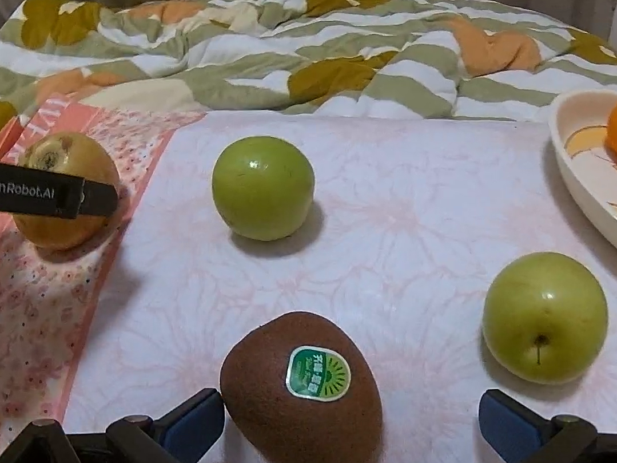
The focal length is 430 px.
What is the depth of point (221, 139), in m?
0.28
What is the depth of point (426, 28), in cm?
73.9
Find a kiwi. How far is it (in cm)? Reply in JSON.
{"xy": [301, 391], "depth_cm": 13.4}
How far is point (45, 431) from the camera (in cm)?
7.2
